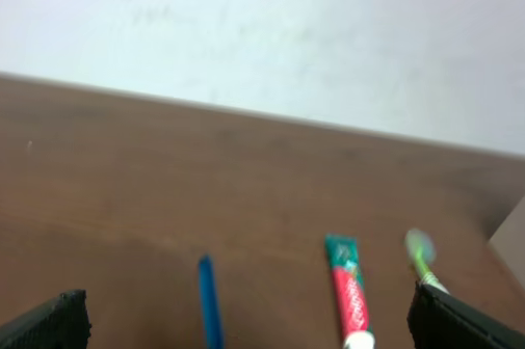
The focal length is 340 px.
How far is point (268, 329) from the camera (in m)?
0.268
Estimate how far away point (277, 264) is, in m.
0.324
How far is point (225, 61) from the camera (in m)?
0.550
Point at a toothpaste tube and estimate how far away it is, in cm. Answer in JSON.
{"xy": [340, 245], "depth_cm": 34.1}
